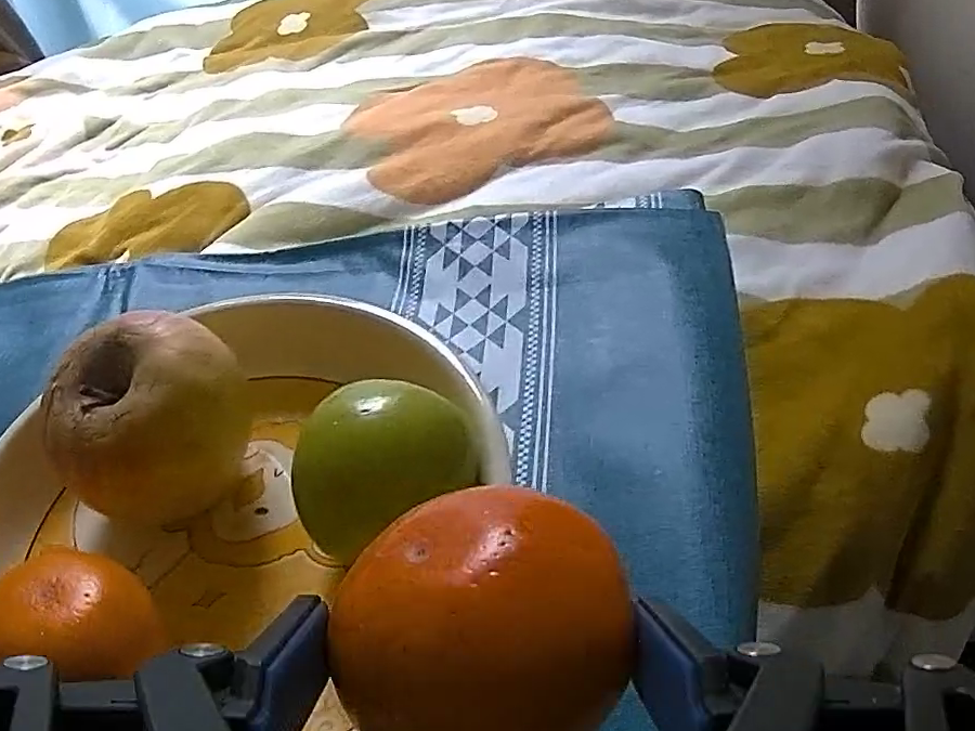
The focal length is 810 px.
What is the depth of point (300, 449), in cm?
23.7
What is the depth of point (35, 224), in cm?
86.6
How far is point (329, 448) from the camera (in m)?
0.23
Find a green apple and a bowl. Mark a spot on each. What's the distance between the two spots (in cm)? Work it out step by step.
Green apple: at (381, 445), depth ≈ 22.4 cm
Bowl: at (224, 573), depth ≈ 25.8 cm
Offset across the image ≈ 7.2 cm
Depth offset = 25.8 − 22.4 = 3.4 cm
Total distance = √(offset across the image² + depth offset²) = √(7.2² + 3.4²) = 8.0 cm
